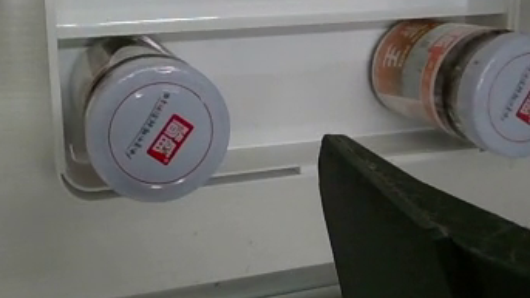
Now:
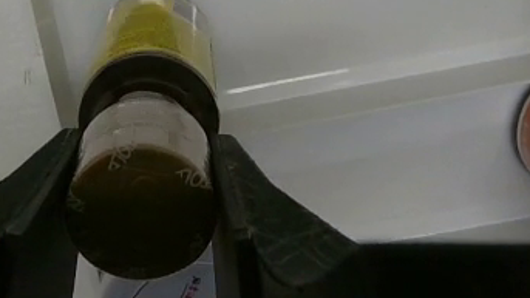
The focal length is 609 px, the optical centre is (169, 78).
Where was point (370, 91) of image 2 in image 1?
[275, 22]
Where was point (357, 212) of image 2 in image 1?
[256, 117]
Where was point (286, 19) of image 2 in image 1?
out of view
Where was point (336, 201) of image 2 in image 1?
[241, 107]
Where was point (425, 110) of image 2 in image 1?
[312, 42]
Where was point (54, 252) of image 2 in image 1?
on the gripper
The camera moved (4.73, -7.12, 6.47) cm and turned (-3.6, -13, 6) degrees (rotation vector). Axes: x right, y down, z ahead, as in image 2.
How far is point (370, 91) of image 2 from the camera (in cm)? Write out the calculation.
Same point in image 1: (275, 22)
Lens distortion: small
With the camera's turn undone = (275, 22) rotated by (3.6, 13, -6) degrees = (418, -41)
Disparity in y = -41 − 91 = -132 px
Pixels from centre = -41 − 78 = -119 px
Depth = (focal length × move down − pixels from centre × move ahead) ÷ disparity = (609 × (-7.12) − (-119) × 6.47) ÷ (-132) = (-4336.08 − (-769.93)) ÷ (-132) = -3566.15 ÷ (-132) = 27.0 cm
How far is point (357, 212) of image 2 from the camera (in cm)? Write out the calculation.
Same point in image 1: (256, 117)
Lens distortion: small
With the camera's turn undone = (256, 117) rotated by (3.6, 13, -6) degrees = (406, 62)
Disparity in y = 62 − 212 = -150 px
Pixels from centre = 62 − 78 = -16 px
Depth = (focal length × move down − pixels from centre × move ahead) ÷ disparity = (609 × (-7.12) − (-16) × 6.47) ÷ (-150) = (-4336.08 − (-103.52)) ÷ (-150) = -4232.56 ÷ (-150) = 28.2 cm
